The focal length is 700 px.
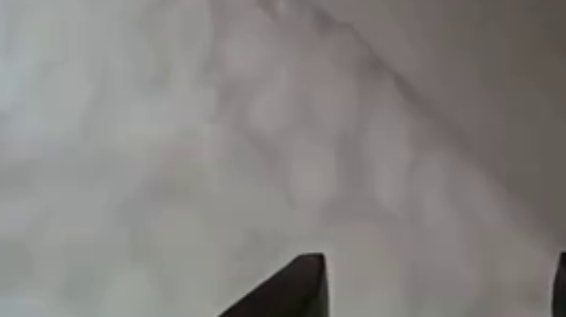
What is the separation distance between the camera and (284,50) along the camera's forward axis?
0.18 metres

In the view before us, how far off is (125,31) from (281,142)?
0.170 feet

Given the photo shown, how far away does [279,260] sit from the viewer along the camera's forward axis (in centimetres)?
17.3

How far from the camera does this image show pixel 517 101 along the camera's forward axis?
0.17 meters

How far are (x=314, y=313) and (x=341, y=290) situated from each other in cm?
8.4

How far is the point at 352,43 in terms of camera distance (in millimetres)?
181

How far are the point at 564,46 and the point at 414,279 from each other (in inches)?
2.80

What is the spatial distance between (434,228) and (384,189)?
16 mm

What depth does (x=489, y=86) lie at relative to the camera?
0.567 feet

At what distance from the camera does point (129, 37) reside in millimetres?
190

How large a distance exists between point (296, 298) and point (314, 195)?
0.293ft

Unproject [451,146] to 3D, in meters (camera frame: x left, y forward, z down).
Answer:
(-0.043, 0.173, -0.003)

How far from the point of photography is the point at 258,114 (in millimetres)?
181

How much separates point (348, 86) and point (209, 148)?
0.04 meters

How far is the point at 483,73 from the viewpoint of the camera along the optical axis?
0.17 meters

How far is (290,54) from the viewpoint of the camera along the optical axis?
7.20 inches

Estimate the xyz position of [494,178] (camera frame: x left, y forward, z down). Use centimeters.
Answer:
(-5.3, 17.0, 0.5)

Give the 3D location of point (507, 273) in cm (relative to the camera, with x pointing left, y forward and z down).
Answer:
(-5.6, 16.6, 2.8)
